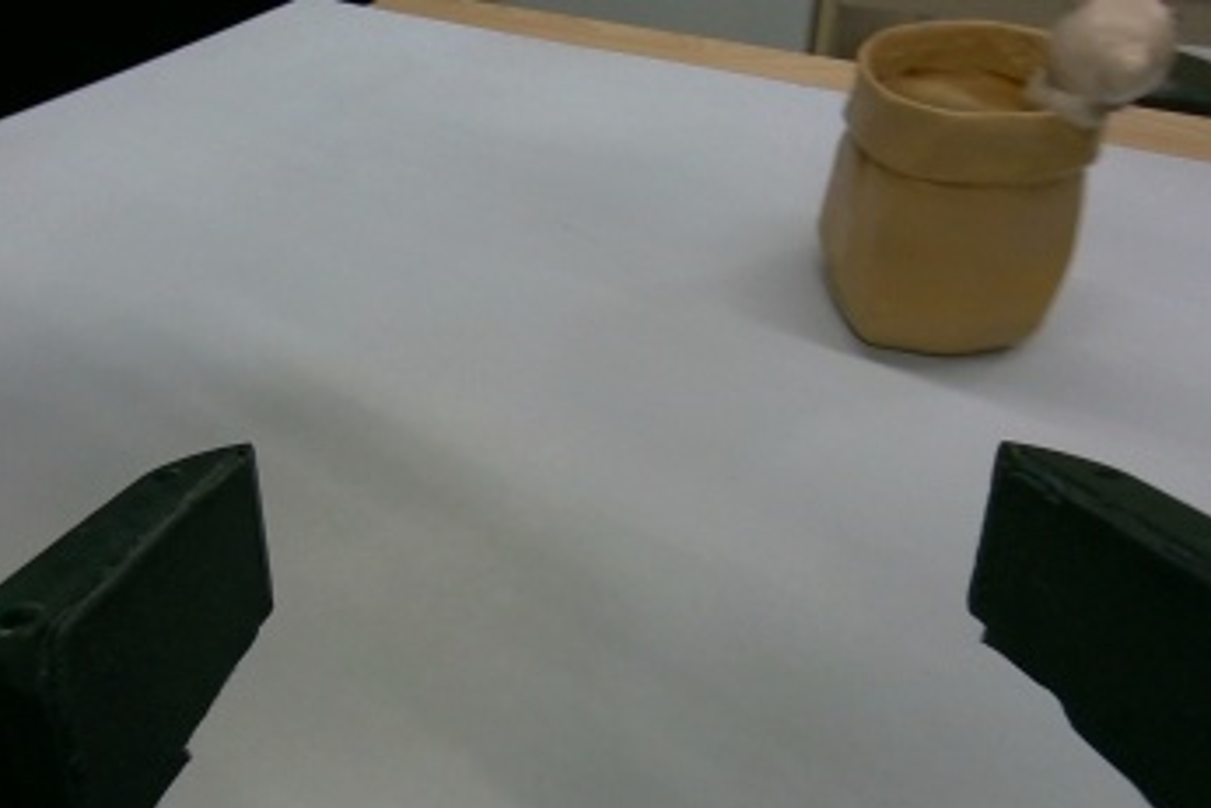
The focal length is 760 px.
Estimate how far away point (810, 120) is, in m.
0.370
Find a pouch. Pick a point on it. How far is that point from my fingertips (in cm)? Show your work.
Where the fingertips would meet: pixel (611, 463), depth ~ 11.2 cm
Pouch: pixel (960, 201), depth ~ 20.8 cm
Forward = object depth - fingertip depth = 20.8 - 11.2 = 9.6 cm
Right of the fingertips ~ 10.4 cm
Down from the fingertips ~ -6.7 cm
Straight-line distance = sqrt(forward**2 + right**2 + down**2) = sqrt(9.6**2 + 10.4**2 + (-6.7)**2) = 15.7 cm
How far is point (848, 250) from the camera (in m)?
0.242
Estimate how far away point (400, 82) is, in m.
0.448
